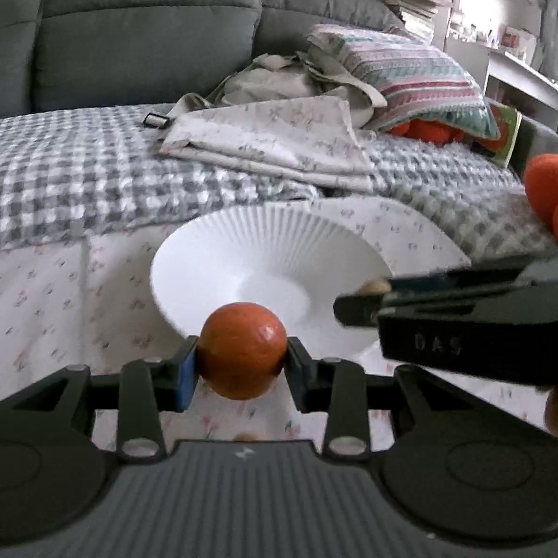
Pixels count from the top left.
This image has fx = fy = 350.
<question>I need the width of the orange fruit @ <244, 339>.
A) 2.1cm
B) 3.3cm
C) 5.1cm</question>
<answer>B</answer>
<question>What depth would a depth sensor at the camera report for the white ribbed bowl @ <286, 260>?
A) 35.9cm
B) 207.5cm
C) 64.4cm
D) 115.6cm</question>
<answer>A</answer>
<question>Out of the orange fruit @ <244, 339> and the striped pillow @ <419, 81>, which one is the farther away?
A) the orange fruit
B) the striped pillow</question>
<answer>B</answer>
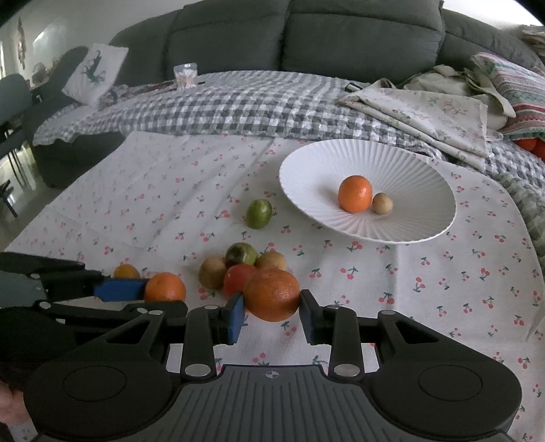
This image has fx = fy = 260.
<question>I need the width of the lime @ <260, 210>.
A) 4.5cm
B) 2.7cm
C) 7.6cm</question>
<answer>B</answer>
<question>What depth would a depth sensor at the camera report for the larger orange @ <354, 190>?
A) 26.4cm
B) 12.4cm</question>
<answer>A</answer>
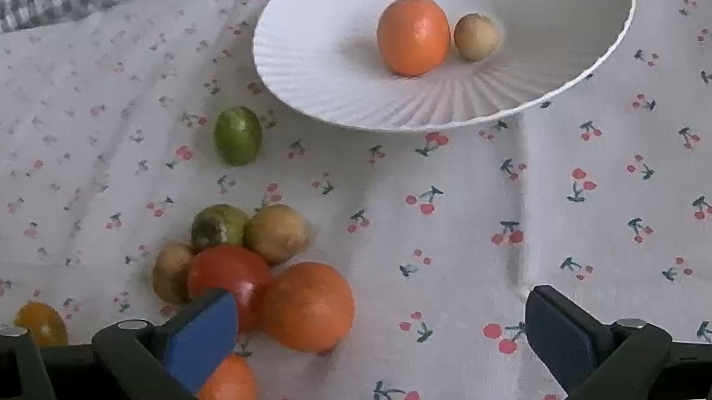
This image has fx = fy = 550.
<question>What depth would a depth sensor at the camera report for the red tomato @ <236, 271>?
A) 35.1cm
B) 21.9cm
C) 56.4cm</question>
<answer>B</answer>
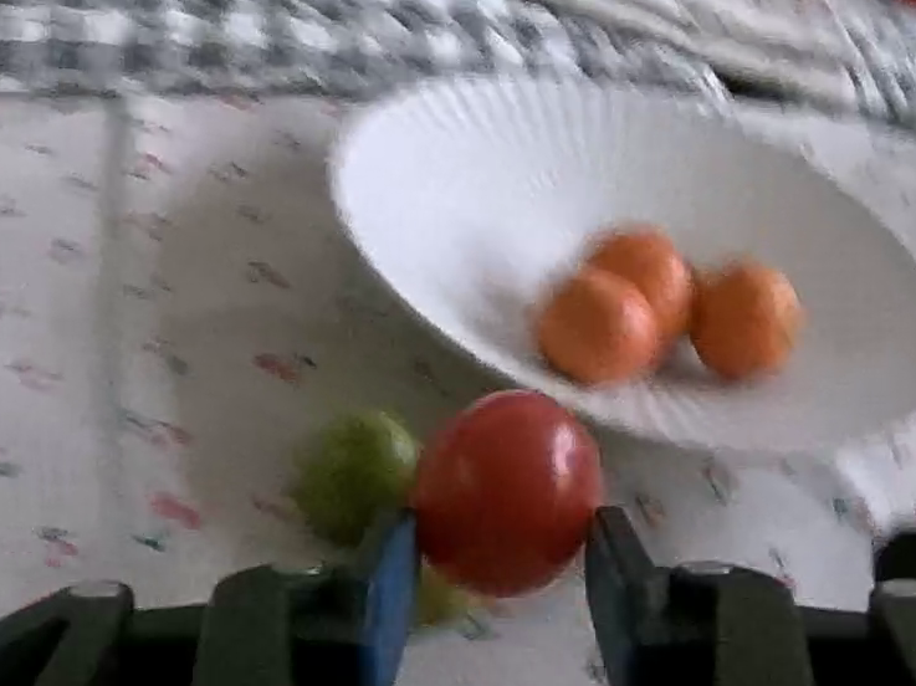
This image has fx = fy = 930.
<question>What depth would a depth sensor at the camera report for the red tomato @ <512, 485>?
A) 9.1cm
B) 14.6cm</question>
<answer>B</answer>
